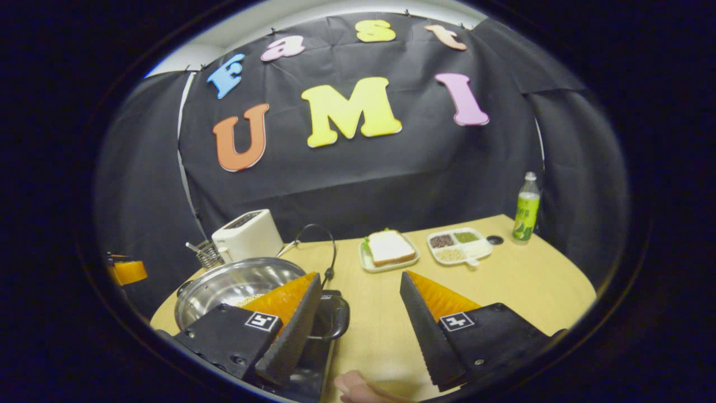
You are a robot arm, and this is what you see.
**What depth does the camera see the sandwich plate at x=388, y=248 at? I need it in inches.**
17.5 in

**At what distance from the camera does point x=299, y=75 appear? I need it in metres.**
0.535 m

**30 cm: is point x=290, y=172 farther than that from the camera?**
Yes

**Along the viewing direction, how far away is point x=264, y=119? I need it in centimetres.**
59.3 cm

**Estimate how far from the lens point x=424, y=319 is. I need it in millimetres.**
77 mm

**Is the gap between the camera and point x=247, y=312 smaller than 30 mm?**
No

